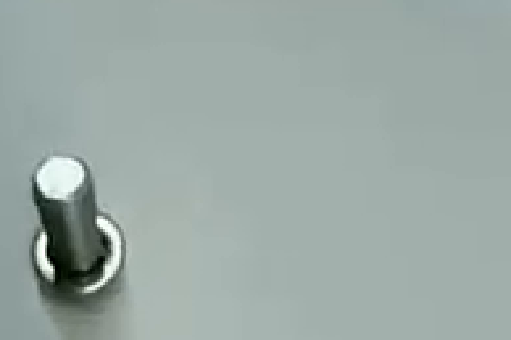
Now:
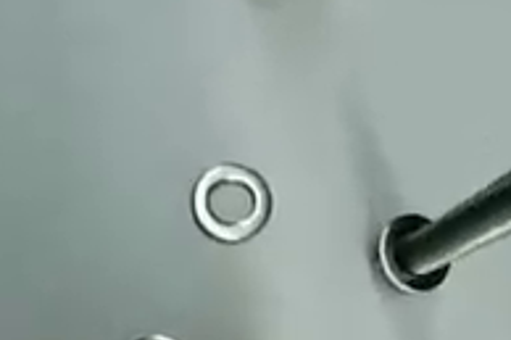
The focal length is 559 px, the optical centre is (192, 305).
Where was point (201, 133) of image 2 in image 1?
out of view
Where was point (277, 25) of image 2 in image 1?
out of view
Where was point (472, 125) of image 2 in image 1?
out of view
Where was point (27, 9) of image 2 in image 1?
out of view
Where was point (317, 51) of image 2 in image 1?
out of view
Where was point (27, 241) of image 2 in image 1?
out of view
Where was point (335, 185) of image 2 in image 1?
out of view
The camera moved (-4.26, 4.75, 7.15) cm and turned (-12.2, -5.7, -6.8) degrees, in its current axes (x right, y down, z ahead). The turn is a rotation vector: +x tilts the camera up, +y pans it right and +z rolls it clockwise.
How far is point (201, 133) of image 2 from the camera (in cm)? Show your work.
Match in image 1: out of view, so can't triangulate
Depth ≈ 13.2 cm
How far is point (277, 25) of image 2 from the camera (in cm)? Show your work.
Match in image 1: out of view, so can't triangulate
Depth ≈ 13.7 cm
